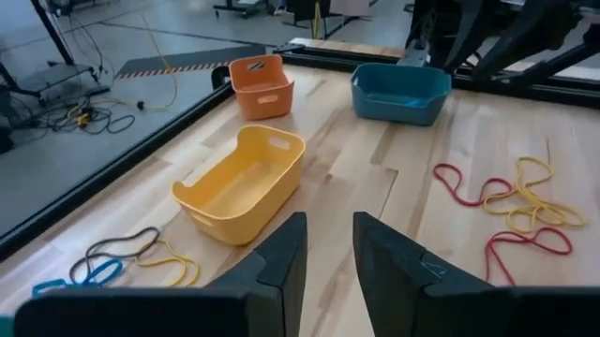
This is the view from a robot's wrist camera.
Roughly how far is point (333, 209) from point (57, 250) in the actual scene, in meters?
0.322 m.
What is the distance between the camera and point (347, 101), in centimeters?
56.8 cm.
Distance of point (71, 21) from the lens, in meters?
4.094 m.
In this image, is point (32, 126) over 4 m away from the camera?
No.
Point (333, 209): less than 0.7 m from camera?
Yes.
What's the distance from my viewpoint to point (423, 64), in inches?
24.3 in.
